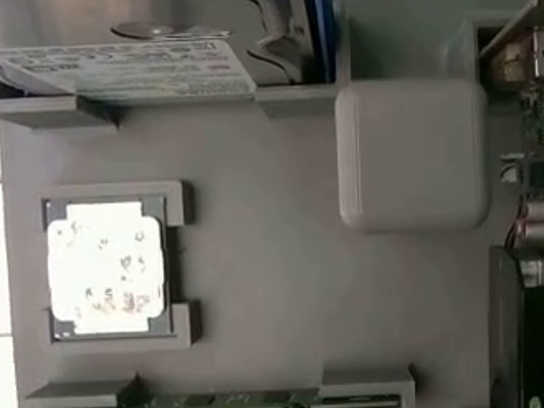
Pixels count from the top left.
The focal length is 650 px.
Q: Who's closer to the camera, point (x=468, y=251) or point (x=541, y=347)?
A: point (x=541, y=347)
Q: I need to know if point (x=313, y=108) is closer than 10 cm to the camera.
A: no
Q: depth of point (x=172, y=113)
Use cm. Number only.
A: 26.8
Q: Can you estimate how far point (x=313, y=108) is from point (x=364, y=128) (cm)? Number only.
A: 12.2
